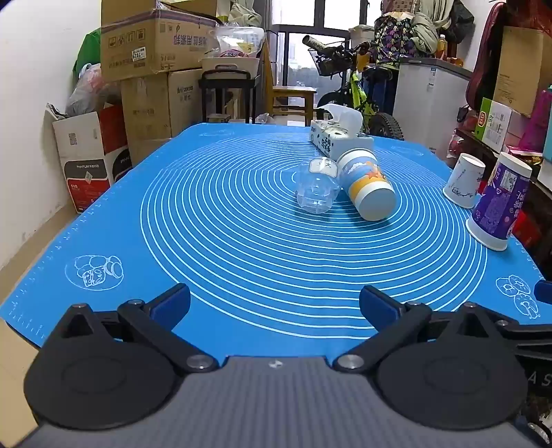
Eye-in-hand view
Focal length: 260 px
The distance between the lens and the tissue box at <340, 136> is 44.5 centimetres.
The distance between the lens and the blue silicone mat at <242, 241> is 26.8 centimetres.
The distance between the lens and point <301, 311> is 19.9 centimetres.
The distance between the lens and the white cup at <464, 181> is 34.2 centimetres.
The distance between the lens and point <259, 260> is 24.6 centimetres.
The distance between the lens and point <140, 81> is 72.5 centimetres.
